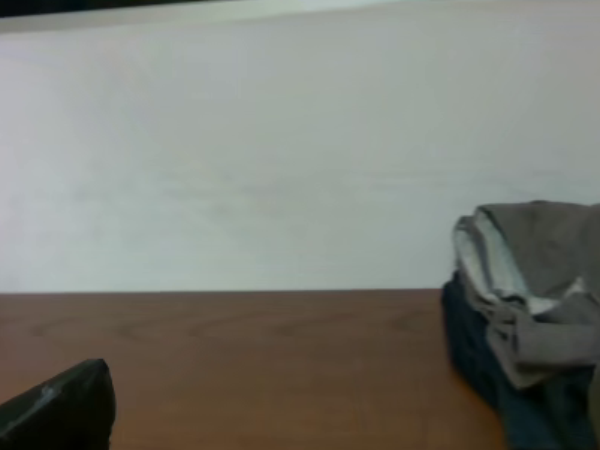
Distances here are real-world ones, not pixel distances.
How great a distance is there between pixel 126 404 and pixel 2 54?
18.58 inches

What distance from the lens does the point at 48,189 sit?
694mm

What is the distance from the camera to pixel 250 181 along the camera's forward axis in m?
0.637

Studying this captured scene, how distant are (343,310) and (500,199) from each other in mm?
240

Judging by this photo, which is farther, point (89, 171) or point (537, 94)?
point (89, 171)

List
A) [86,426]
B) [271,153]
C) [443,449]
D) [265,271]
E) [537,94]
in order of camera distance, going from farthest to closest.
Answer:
1. [265,271]
2. [271,153]
3. [537,94]
4. [443,449]
5. [86,426]

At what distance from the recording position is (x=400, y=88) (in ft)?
1.861

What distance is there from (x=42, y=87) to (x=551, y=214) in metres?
0.636

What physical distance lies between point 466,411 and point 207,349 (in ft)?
0.933

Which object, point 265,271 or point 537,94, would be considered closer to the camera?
point 537,94

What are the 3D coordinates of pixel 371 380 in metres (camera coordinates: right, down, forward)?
(0.070, 0.150, 0.464)

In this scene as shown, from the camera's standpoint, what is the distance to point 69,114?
65.4 centimetres

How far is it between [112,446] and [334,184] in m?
0.367

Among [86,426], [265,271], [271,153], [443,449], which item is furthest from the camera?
[265,271]

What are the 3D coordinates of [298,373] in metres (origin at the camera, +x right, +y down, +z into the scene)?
(0.000, 0.149, 0.491)

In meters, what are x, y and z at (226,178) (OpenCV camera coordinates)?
(-0.093, -0.060, 0.641)

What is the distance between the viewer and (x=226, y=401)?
1.510 ft

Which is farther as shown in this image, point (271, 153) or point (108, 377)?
point (271, 153)

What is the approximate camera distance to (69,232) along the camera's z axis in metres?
0.709

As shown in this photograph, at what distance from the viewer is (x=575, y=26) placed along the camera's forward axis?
1.674 ft

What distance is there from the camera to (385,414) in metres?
0.416

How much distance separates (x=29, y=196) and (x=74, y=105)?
151mm

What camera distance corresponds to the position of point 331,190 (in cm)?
62.0
